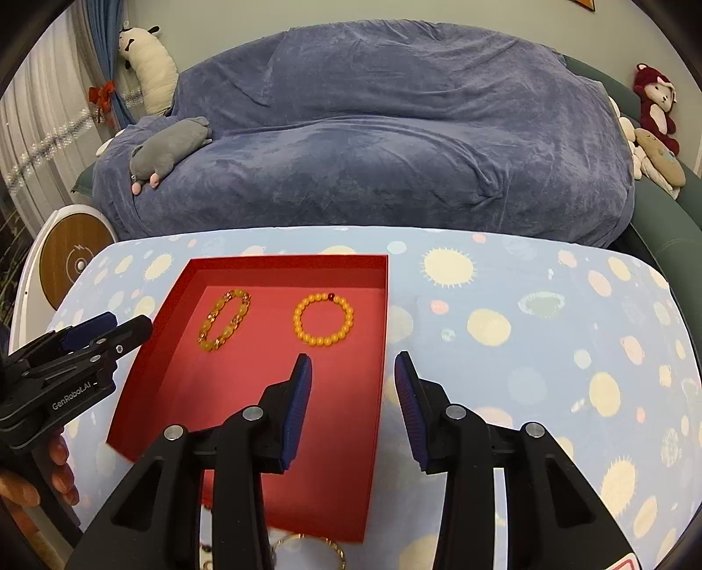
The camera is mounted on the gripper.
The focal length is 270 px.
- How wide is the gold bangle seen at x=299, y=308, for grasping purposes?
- 6.1 centimeters
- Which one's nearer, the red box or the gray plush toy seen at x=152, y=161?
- The red box
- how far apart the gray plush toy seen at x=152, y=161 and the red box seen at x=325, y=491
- 119.9 centimeters
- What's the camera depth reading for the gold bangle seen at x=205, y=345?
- 26.1 centimeters
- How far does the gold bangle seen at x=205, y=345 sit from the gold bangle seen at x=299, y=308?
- 11.3 centimeters
